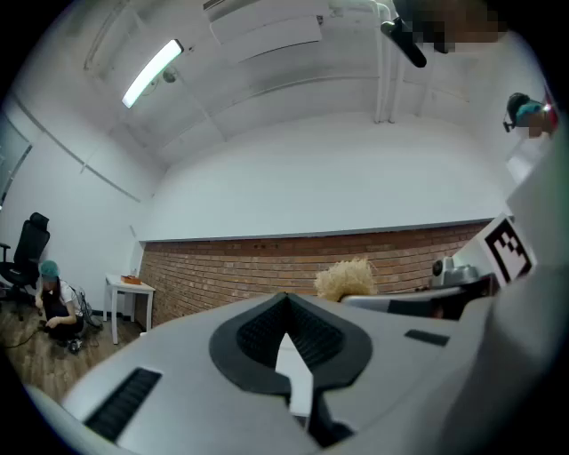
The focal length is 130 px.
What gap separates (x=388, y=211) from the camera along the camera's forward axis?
83.4 centimetres

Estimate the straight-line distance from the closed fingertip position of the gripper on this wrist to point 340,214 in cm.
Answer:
91.8

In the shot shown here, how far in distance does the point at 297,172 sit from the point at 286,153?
34.5 centimetres

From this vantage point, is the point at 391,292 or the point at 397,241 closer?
the point at 391,292

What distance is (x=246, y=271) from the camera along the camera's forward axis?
43.28 inches

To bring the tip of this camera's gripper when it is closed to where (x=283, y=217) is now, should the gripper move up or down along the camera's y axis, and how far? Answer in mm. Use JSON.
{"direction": "up", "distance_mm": 129}

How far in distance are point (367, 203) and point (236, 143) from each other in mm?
1900

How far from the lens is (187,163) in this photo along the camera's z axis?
80.58 inches

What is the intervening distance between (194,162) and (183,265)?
1.75 m

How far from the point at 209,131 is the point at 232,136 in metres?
0.40

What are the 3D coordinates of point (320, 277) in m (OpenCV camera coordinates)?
(0.032, 0.046, 0.115)

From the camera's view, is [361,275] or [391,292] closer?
[361,275]

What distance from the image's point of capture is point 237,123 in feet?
5.52

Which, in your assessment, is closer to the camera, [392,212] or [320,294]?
[320,294]

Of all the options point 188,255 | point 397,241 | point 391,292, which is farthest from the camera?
point 188,255

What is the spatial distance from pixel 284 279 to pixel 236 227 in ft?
1.94

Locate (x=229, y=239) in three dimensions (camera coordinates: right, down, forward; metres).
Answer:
(-0.495, 0.113, 1.161)

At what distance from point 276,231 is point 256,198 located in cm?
40.1

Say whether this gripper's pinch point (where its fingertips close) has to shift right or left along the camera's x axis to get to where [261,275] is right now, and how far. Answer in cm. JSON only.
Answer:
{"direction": "left", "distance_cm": 19.4}

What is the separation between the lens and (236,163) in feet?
4.98

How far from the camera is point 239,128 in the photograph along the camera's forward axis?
1767 millimetres

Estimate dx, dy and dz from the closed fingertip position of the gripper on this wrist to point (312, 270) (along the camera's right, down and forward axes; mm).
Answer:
(200, 273, 853)

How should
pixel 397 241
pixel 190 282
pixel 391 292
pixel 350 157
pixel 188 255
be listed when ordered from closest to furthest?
pixel 391 292 < pixel 397 241 < pixel 350 157 < pixel 190 282 < pixel 188 255

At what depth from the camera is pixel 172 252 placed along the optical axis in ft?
4.83

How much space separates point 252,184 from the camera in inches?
50.65

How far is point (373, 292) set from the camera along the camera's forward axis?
0.333 ft

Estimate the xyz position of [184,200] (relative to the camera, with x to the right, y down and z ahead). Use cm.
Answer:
(-136.6, -36.4, 157.1)
